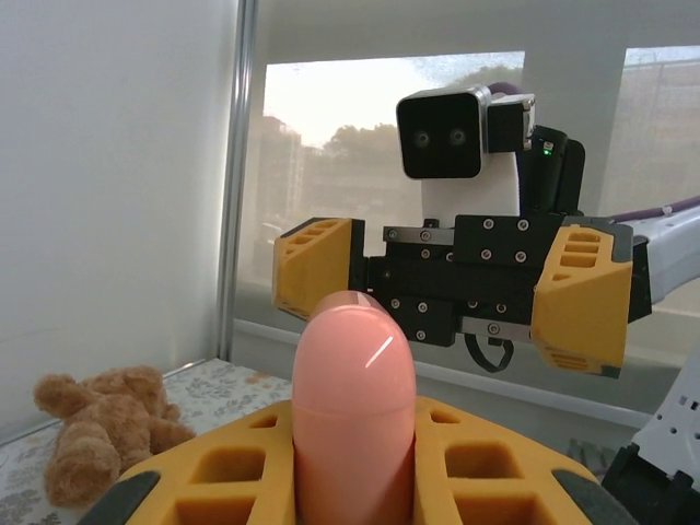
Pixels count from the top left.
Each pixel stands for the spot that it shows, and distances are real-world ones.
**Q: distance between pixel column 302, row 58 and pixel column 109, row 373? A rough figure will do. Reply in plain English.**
The distance separating pixel column 302, row 58 and pixel column 109, row 373 is roughly 71 cm.

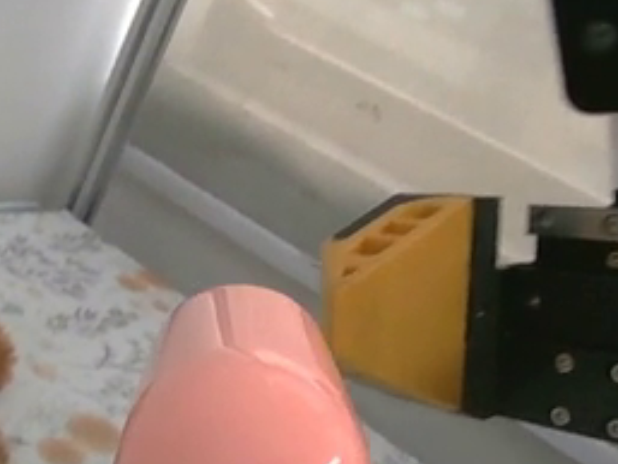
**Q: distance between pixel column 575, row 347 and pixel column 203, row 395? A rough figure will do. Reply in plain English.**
The distance separating pixel column 575, row 347 and pixel column 203, row 395 is roughly 21 cm.

